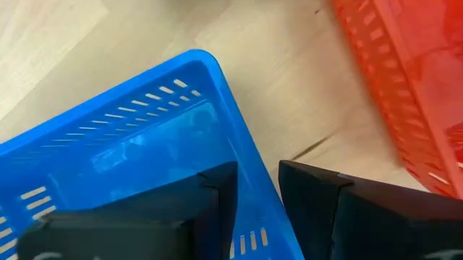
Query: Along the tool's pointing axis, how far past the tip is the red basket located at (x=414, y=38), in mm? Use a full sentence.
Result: Only counting the approach direction, the red basket located at (x=414, y=38) is forward of the fingertip plane by 43 mm.
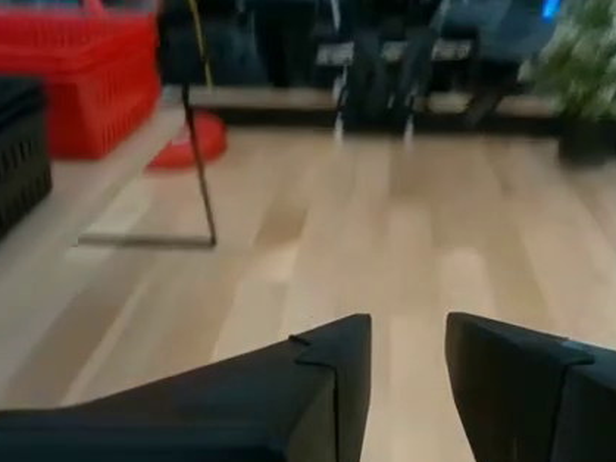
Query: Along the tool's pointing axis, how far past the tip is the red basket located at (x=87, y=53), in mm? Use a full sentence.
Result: Only counting the approach direction, the red basket located at (x=87, y=53) is forward of the fingertip plane by 207 mm.
